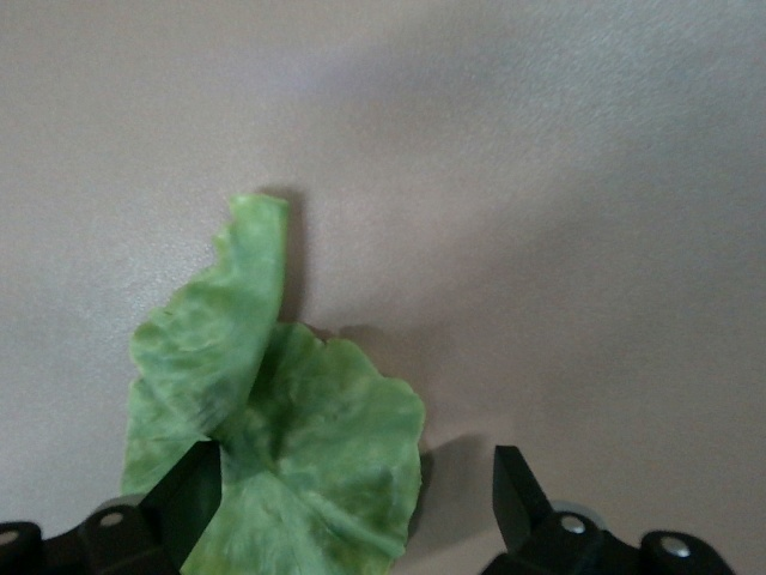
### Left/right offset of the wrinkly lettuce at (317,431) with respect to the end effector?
left: 1.2 centimeters

